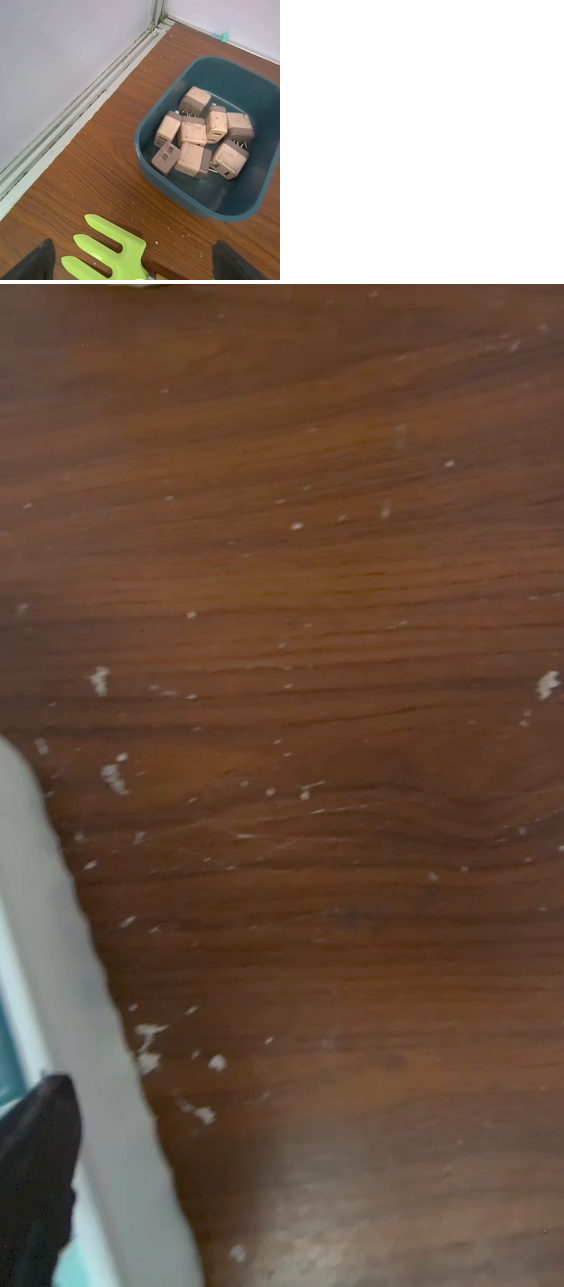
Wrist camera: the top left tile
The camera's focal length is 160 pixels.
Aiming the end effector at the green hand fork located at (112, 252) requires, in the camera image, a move down.
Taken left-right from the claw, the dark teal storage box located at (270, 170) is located seventeen centimetres to the right.
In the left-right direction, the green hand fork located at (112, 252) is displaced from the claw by two centimetres to the left.
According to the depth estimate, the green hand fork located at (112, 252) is twenty centimetres from the camera.
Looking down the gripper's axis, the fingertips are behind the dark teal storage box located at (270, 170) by ten centimetres.
